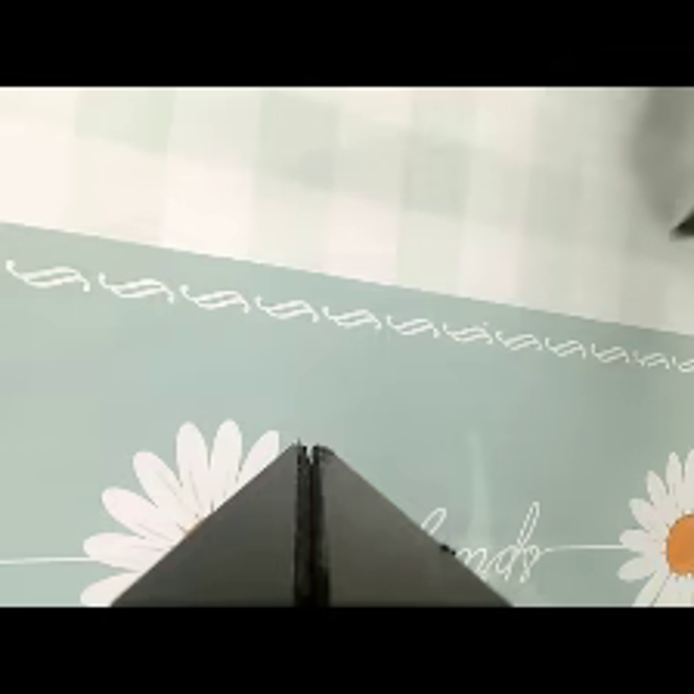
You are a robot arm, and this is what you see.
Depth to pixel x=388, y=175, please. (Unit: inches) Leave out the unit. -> 14.2
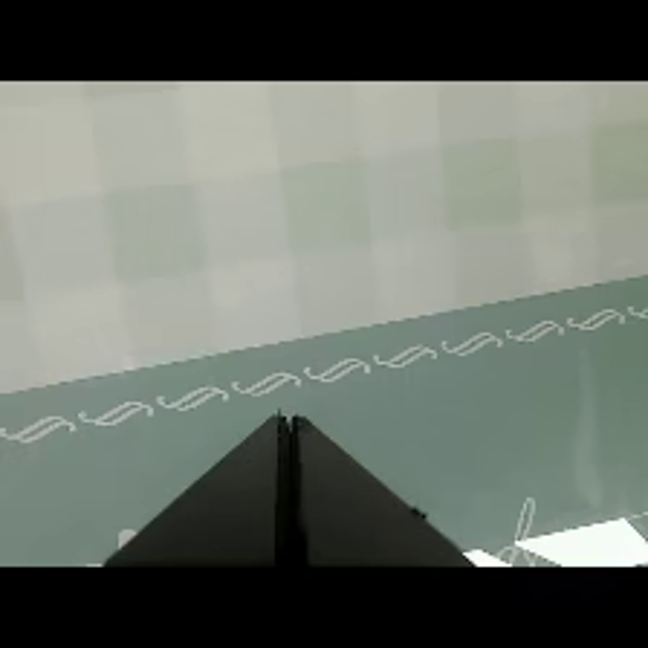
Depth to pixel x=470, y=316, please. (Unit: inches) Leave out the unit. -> 13.5
